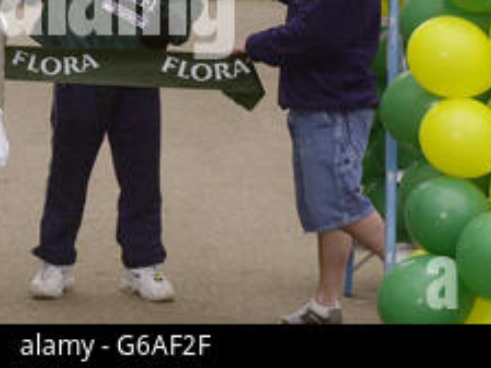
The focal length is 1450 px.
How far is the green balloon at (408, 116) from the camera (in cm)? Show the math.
Edge pixels: (416, 81), (394, 139)
Actual size ≈ 21.8 cm
Size in the image = √((416 - 394)² + (139 - 81)²) = 62 px
Distance = focal length · actual size / size in the image = 1450 · 21.8 / 62 = 509.8 cm
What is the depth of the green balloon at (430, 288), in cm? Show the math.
Edge pixels: (376, 298), (473, 299)
Actual size ≈ 31.4 cm
Size in the image = √((473 - 376)² + (299 - 298)²) = 97 px
Distance = focal length · actual size / size in the image = 1450 · 31.4 / 97 = 469.4 cm
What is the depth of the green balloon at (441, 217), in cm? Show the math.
Edge pixels: (471, 181), (423, 248)
Actual size ≈ 27.0 cm
Size in the image = √((471 - 423)² + (248 - 181)²) = 82 px
Distance = focal length · actual size / size in the image = 1450 · 27.0 / 82 = 477.4 cm
